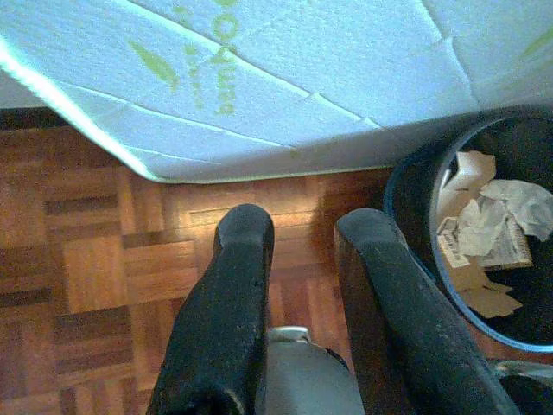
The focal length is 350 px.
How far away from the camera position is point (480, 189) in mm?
500

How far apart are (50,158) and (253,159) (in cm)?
37.3

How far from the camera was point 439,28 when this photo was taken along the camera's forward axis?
0.660 feet

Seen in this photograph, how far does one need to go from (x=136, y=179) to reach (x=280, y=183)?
0.250m

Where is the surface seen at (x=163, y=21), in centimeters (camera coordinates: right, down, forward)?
(-5.4, -8.8, 16.6)

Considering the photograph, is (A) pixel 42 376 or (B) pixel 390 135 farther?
(A) pixel 42 376

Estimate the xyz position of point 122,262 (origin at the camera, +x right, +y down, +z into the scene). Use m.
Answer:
(-0.265, 0.094, 0.596)

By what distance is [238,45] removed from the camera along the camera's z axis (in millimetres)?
192

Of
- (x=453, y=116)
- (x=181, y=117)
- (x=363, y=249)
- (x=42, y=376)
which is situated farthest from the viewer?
(x=42, y=376)

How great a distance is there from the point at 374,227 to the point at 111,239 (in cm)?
60.0

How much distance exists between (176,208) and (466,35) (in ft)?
1.664

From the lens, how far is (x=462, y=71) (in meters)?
0.262

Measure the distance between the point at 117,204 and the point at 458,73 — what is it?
1.774 ft

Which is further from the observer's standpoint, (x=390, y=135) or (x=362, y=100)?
(x=390, y=135)

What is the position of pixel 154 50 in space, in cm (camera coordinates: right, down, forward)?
(-6.6, -8.3, 18.7)

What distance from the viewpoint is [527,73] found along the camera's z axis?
0.925 feet

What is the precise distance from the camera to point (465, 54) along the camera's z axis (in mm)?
234

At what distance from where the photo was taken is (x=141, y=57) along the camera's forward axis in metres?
0.192

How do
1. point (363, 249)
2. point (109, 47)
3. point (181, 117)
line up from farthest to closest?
point (181, 117)
point (109, 47)
point (363, 249)

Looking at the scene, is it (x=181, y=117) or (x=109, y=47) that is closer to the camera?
(x=109, y=47)

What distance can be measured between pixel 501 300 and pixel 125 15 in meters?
0.525

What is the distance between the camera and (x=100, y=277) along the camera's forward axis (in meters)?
0.590

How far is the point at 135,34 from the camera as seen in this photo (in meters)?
0.173
